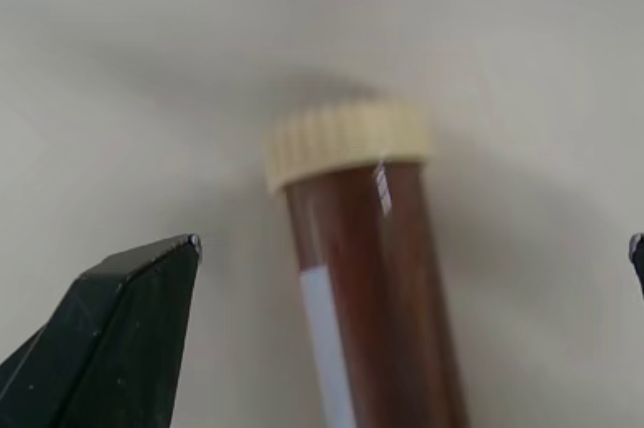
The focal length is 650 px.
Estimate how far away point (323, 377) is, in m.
0.125
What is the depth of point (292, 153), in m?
0.123
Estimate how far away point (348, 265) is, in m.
0.120
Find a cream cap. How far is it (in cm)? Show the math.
Pixel: (359, 134)
Edges: (265, 156), (426, 122)
Size in pixels = sqrt((426 - 265)**2 + (156 - 122)**2) = 165 px
Actual size ~ 3.2 cm
Distance = focal length * actual size / size in pixels = 650 * 3.2 / 165 = 12.6 cm
